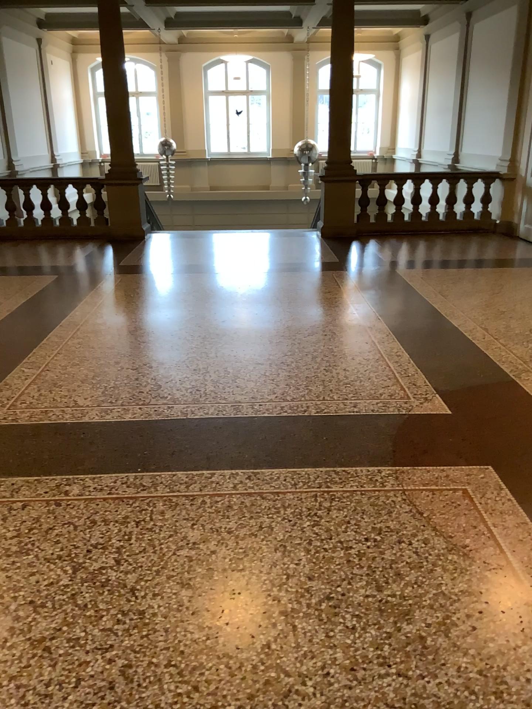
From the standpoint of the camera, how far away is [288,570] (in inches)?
84.2

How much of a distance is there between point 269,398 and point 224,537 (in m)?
1.31

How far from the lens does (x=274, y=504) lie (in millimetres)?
2535

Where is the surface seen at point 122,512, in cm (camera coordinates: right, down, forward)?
(-60, 70, 248)

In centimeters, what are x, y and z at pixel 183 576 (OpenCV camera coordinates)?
(-29, 82, 212)

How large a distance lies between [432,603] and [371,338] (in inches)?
108

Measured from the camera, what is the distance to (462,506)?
98.0 inches

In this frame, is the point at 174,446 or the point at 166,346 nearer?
the point at 174,446

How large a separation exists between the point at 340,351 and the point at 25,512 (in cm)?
247

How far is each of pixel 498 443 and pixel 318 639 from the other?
159 centimetres

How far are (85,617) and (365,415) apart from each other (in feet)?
6.13

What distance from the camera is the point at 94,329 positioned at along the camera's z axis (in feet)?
15.8

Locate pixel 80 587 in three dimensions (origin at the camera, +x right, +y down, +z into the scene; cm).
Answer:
(-65, 85, 207)

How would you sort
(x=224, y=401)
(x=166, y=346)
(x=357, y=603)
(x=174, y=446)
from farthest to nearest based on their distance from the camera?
(x=166, y=346) → (x=224, y=401) → (x=174, y=446) → (x=357, y=603)

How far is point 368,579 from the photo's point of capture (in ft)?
6.86

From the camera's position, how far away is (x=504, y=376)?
3814mm

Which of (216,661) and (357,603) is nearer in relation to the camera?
(216,661)

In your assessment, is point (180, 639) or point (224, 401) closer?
point (180, 639)

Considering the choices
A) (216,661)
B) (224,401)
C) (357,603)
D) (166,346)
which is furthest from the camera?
(166,346)

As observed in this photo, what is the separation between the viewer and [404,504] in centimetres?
252

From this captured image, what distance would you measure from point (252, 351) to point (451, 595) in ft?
8.32

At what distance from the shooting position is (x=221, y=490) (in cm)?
263

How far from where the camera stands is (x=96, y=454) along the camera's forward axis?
2.93 m
